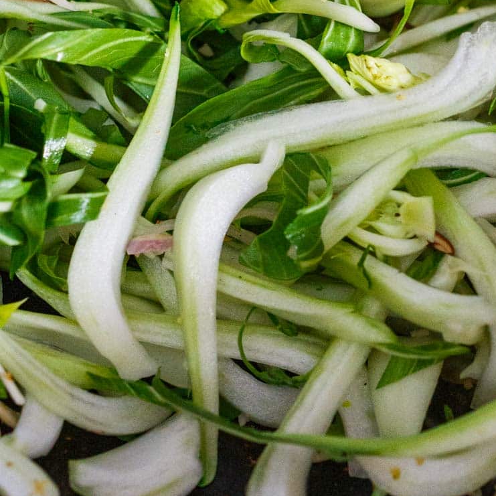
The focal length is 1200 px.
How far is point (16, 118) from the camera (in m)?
0.258
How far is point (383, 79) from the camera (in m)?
0.256
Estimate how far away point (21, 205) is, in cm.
24.0
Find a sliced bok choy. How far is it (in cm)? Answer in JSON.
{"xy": [118, 228], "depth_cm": 24.6}
